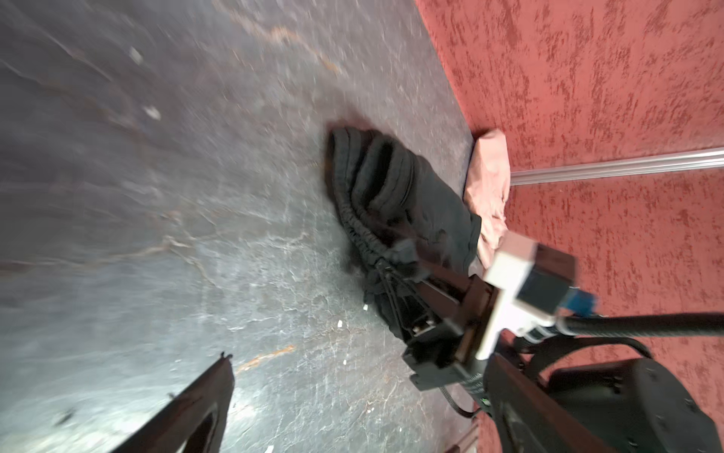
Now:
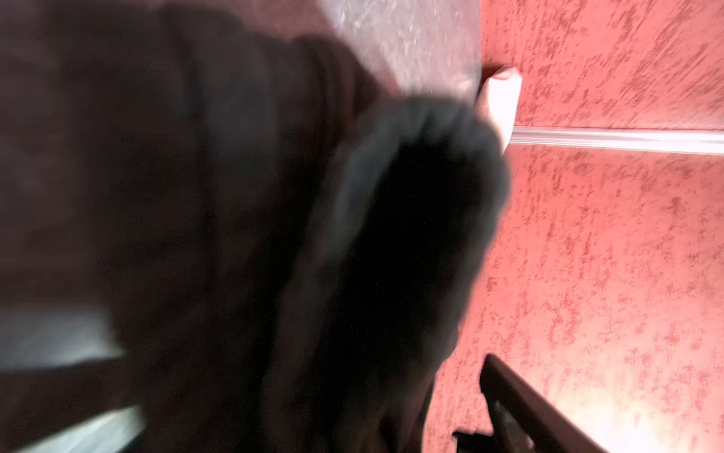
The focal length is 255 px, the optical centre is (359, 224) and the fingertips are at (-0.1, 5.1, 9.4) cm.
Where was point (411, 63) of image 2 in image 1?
[402, 139]
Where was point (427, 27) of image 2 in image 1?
[409, 120]
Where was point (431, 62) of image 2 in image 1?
[415, 137]
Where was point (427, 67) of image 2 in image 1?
[413, 139]
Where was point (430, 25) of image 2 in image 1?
[410, 119]
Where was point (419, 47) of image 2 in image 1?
[404, 130]
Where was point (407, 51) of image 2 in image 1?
[397, 133]
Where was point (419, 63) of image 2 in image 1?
[406, 138]
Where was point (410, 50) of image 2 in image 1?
[399, 133]
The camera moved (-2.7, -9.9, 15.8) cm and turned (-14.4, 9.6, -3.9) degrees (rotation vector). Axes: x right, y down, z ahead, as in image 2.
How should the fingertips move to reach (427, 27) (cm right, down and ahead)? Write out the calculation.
Same point in image 1: (409, 120)
Lens distortion: small
Without the rotation = (409, 120) rotated by (14.4, -9.6, 3.9) degrees = (380, 41)
Shift in x = 380 - 427 = -47 px
Pixels from centre = 380 - 359 = 21 px
Depth = (focal length * move right - pixels from centre * move ahead) / shift = (255 * (-2.7) - 21 * 15.8) / (-47) = (-688.5 - 331.8) / (-47) = -1020.3 / (-47) = 21.7 cm
Right of the camera ~ 5.9 cm
Down from the camera ~ -15.7 cm
Offset = (right, down, depth) - fingertips = (5.9, -15.7, 21.7) - (-0.1, 5.1, 9.4) = (6.0, -20.8, 12.3) cm
Would closing now pinch that exact spot? no
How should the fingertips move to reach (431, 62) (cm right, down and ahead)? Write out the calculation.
Same point in image 1: (415, 137)
Lens distortion: small
Without the rotation = (415, 137) rotated by (14.4, -9.6, 3.9) degrees = (384, 64)
Shift in x = 384 - 431 = -47 px
Pixels from centre = 384 - 359 = 25 px
Depth = (focal length * move right - pixels from centre * move ahead) / shift = (255 * (-2.7) - 25 * 15.8) / (-47) = (-688.5 - 395) / (-47) = -1083.5 / (-47) = 23.1 cm
Right of the camera ~ 6.5 cm
Down from the camera ~ -13.8 cm
Offset = (right, down, depth) - fingertips = (6.5, -13.8, 23.1) - (-0.1, 5.1, 9.4) = (6.6, -18.9, 13.7) cm
Would closing now pinch that exact spot? no
